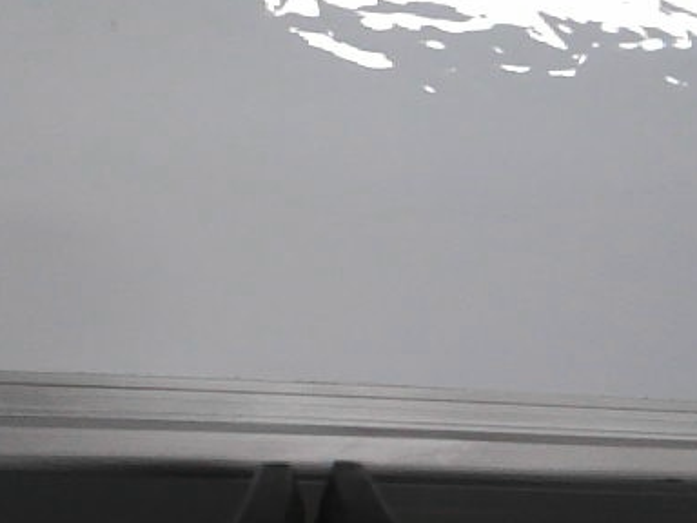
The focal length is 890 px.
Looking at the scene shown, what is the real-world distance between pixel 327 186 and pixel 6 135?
69 mm

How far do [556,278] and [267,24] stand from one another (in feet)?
0.28

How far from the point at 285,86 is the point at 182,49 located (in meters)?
0.02

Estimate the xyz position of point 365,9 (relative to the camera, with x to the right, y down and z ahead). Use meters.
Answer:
(0.004, -0.057, 0.205)

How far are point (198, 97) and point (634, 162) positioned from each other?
100mm

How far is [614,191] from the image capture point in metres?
0.21

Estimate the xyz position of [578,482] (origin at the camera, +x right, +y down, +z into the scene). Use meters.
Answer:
(0.048, 0.046, 0.189)

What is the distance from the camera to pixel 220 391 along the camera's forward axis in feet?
0.62

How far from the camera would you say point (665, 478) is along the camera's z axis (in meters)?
0.19

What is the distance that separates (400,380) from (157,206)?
0.07 metres

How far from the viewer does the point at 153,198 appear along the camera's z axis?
0.19 meters

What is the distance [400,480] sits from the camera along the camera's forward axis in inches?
7.18

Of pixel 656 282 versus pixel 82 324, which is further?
pixel 656 282

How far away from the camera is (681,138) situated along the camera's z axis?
0.21 meters

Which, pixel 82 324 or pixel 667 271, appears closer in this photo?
pixel 82 324

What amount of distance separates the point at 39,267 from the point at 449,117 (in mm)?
96

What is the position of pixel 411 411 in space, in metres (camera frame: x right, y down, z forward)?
(0.013, 0.032, 0.192)

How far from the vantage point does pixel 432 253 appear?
19.9 centimetres

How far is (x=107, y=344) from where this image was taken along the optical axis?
18.5 cm

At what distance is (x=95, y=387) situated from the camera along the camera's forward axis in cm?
18.4
